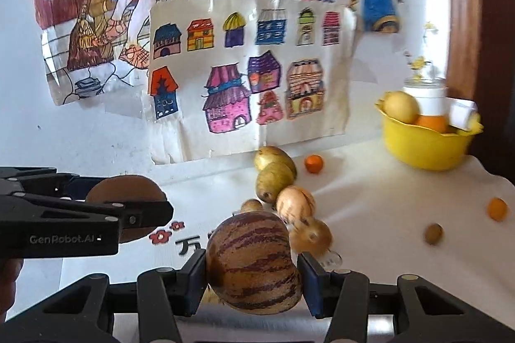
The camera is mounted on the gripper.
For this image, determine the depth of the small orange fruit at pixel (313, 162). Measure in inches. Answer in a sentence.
The estimated depth of the small orange fruit at pixel (313, 162) from the camera is 20.3 in.
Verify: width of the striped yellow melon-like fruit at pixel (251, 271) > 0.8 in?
Yep.
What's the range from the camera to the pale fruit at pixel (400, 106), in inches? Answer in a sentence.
The depth at the pale fruit at pixel (400, 106) is 17.9 in.
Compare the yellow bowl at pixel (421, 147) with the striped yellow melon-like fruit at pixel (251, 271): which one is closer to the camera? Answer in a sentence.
Between the yellow bowl at pixel (421, 147) and the striped yellow melon-like fruit at pixel (251, 271), the one closer to the camera is the striped yellow melon-like fruit.
